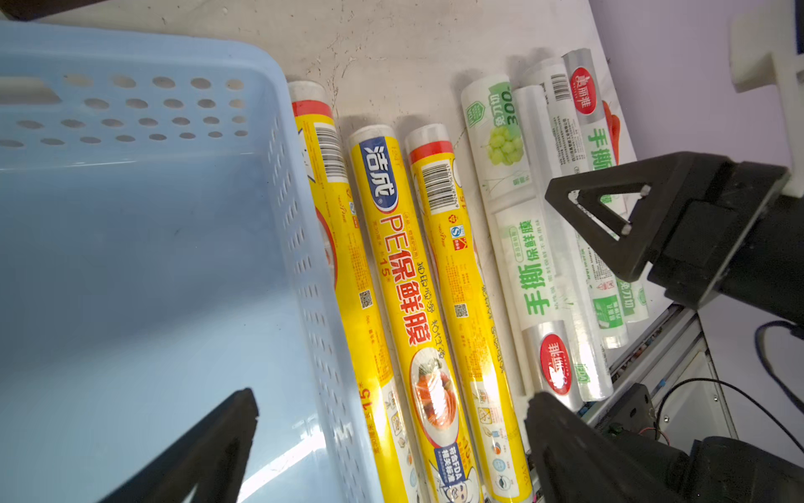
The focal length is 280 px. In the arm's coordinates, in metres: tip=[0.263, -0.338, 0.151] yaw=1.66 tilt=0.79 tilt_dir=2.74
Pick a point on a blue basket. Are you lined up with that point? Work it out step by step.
Blue basket: pixel (168, 296)
Spot straight below the gripper: (351, 375)
Error right in the picture ≈ -0.098 m
Error up in the picture ≈ 0.039 m
Picture right, in the arm's axes = (cos(yaw), sin(yaw)) = (cos(1.66), sin(1.66)) = (-0.089, 0.996)
Picture up, in the arm's axes = (-sin(yaw), cos(yaw)) = (-0.996, -0.089)
Move = error right · picture right + error up · picture up = -0.098 · (-0.089, 0.996) + 0.039 · (-0.996, -0.089) = (-0.030, -0.101) m
New position = tip + move = (0.263, -0.338) + (-0.030, -0.101) = (0.233, -0.439) m
Distance to move = √((-0.030)² + (-0.101)²) = 0.105 m
Lined up (within 0.02 m)? 0.105 ≥ 0.02, so no
